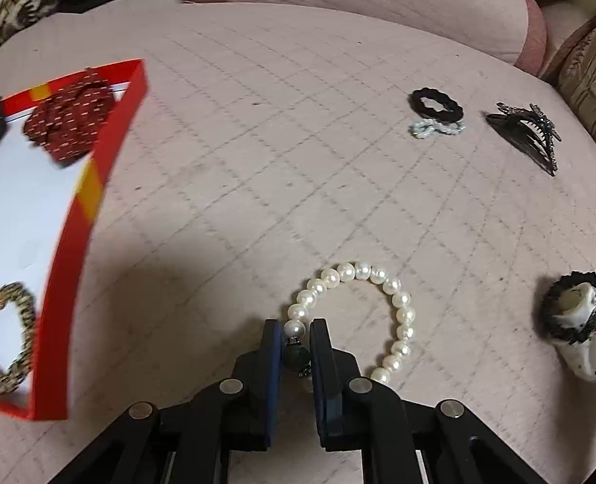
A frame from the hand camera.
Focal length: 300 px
Looking at the surface at column 307, row 387 and the surface at column 258, row 439, what sits nearer the lens is the surface at column 258, row 439.
In this image, the depth of the surface at column 80, row 85 is roughly 6 inches.
The camera sees the surface at column 528, row 250 at a depth of 7 inches.
The depth of the surface at column 251, row 176 is 7 inches.
The camera sees the surface at column 215, row 308 at a depth of 5 inches.
In this image, the depth of the surface at column 86, row 326 is roughly 5 inches.
